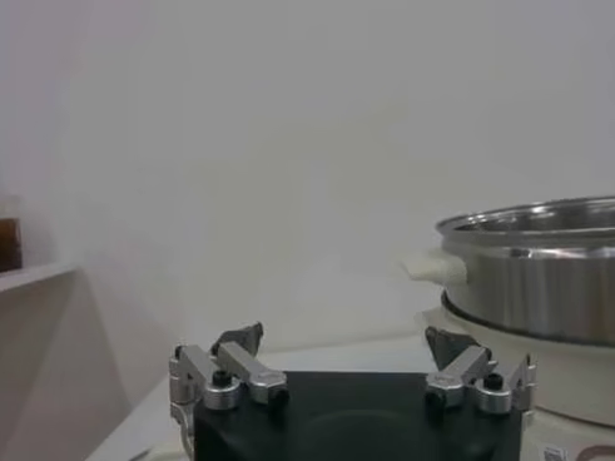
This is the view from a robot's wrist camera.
If I'm looking through this camera, how far away is pixel (87, 45)? A rough figure will do.
711 mm, roughly.
Tell me by how much pixel (274, 233) is farther from the camera than the steamer at (591, 271). A rough figure will do.
Looks like 481 mm.
Let me check the distance from pixel (277, 248) to the steamer at (591, 271). A rough figure will do.
About 534 mm apart.
Compute the depth of pixel (457, 257) in camera coordinates. A rough figure will do.
That's 334 mm.
depth from camera for pixel (338, 330)
A rough figure will do.
Around 731 mm.
How far away does pixel (277, 248) sit from the point where this was shot? A rough figure will do.
Depth: 725 mm.
